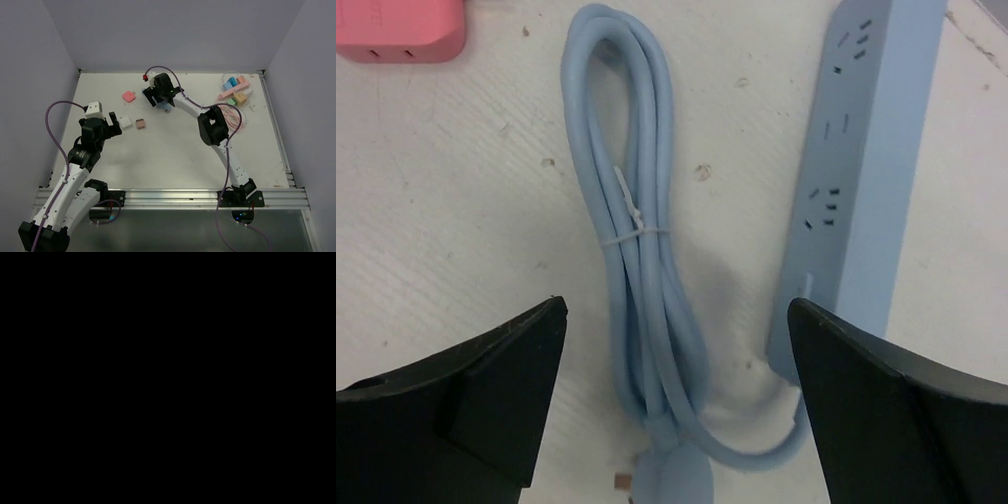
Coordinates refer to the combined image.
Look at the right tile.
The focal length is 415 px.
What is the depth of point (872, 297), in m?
0.150
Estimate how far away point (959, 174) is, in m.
0.201
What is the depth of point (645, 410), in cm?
16.4
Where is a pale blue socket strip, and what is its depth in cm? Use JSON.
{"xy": [866, 157], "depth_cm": 15.0}
